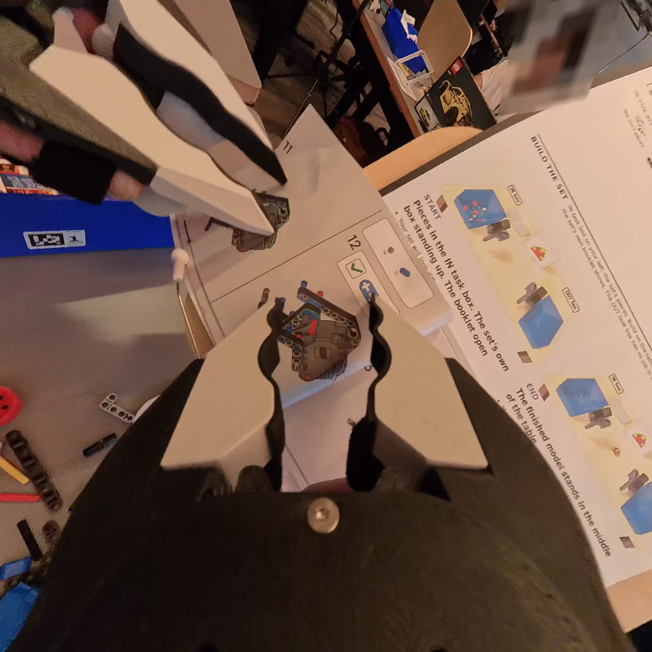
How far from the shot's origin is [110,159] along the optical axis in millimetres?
105

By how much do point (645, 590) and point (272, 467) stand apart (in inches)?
9.71

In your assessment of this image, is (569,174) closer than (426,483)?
No

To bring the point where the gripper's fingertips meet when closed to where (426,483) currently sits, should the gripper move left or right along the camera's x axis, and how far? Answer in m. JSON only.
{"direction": "right", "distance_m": 0.023}

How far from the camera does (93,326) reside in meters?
0.272

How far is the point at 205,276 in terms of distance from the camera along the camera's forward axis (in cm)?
16.5

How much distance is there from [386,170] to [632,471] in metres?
0.238

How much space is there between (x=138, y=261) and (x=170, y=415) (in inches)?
12.50

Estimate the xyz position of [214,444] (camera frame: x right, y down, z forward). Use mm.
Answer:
(-27, 28, 65)

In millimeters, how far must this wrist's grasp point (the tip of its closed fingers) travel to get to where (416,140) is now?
114

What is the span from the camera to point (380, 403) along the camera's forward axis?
3.00 inches

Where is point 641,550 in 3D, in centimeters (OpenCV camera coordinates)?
(19.3, 13.8, 16.8)

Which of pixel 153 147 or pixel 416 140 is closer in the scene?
pixel 153 147

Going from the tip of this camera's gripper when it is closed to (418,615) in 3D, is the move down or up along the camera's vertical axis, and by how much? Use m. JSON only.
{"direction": "down", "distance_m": 0.056}

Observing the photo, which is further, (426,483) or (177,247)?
(177,247)

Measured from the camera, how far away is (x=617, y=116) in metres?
0.186

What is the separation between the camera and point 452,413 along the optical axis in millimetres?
73

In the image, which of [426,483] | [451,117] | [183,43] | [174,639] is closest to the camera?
[174,639]

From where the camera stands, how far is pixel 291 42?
231.3 cm

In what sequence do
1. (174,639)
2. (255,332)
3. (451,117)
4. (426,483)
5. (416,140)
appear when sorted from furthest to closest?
(451,117) > (416,140) > (255,332) > (426,483) > (174,639)

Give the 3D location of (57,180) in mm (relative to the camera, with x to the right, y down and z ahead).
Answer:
(-107, -58, 109)

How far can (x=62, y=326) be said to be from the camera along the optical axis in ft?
0.843

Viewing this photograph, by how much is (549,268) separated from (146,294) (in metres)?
0.370

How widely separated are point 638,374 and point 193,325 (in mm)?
279

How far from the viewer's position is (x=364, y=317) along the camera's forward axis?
0.472ft

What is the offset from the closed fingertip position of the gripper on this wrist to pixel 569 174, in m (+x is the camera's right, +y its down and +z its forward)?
(0.152, -0.080, 0.018)

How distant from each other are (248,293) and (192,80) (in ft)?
0.341
